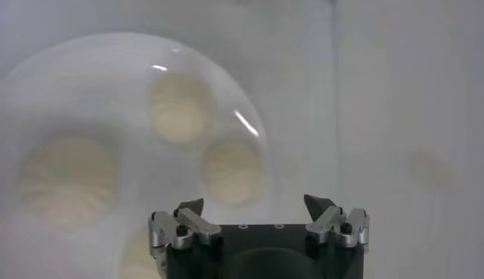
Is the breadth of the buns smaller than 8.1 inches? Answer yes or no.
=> Yes.
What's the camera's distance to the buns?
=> The distance from the camera to the buns comes out to 13.6 inches.
